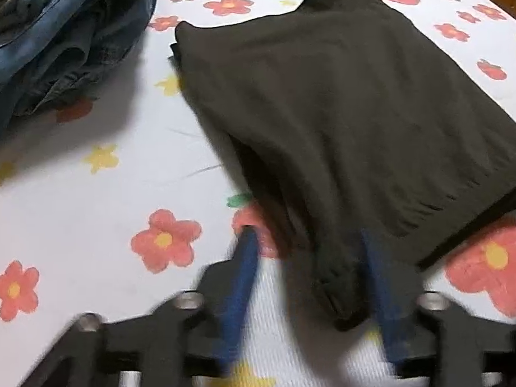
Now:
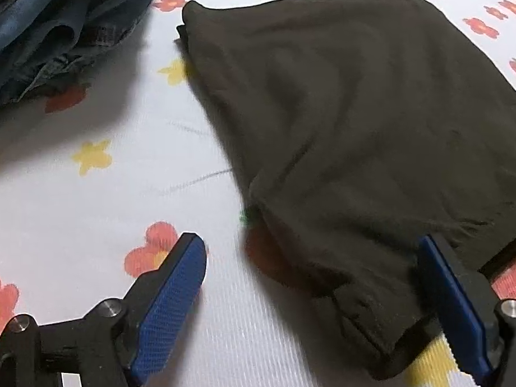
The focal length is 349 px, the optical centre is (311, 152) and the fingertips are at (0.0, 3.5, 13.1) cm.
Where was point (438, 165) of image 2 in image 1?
[396, 156]
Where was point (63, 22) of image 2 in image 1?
[73, 44]
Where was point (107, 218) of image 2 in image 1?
[115, 208]
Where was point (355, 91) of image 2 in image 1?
[328, 94]
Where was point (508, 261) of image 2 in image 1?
[466, 238]
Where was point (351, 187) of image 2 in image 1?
[325, 176]
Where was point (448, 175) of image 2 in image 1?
[405, 164]
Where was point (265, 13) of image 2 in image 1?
[249, 29]
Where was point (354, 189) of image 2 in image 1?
[327, 178]
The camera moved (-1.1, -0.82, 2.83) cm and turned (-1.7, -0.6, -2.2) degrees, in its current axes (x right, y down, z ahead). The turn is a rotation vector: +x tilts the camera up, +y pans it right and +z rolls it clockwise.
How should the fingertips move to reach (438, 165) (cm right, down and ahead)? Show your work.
Match in image 1: (396, 156)
Lens distortion: too large to triangulate
Estimated depth ≈ 16.3 cm
Right of the camera ≈ 6.2 cm
Down from the camera ≈ 0.6 cm
From the fingertips = (right, down, depth) − fingertips = (6.2, 0.6, 16.3) − (0.0, 3.5, 13.1) = (6.2, -2.9, 3.2) cm
Between the fingers? no
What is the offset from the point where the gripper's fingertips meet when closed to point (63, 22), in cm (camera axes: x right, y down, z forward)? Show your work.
Match in image 1: (73, 44)
Lens distortion: too large to triangulate
Estimated depth ≈ 12.1 cm
Right of the camera ≈ -11.3 cm
Down from the camera ≈ -5.9 cm
From the fingertips = (right, down, depth) − fingertips = (-11.3, -5.9, 12.1) − (0.0, 3.5, 13.1) = (-11.3, -9.4, -1.0) cm
Between the fingers? no
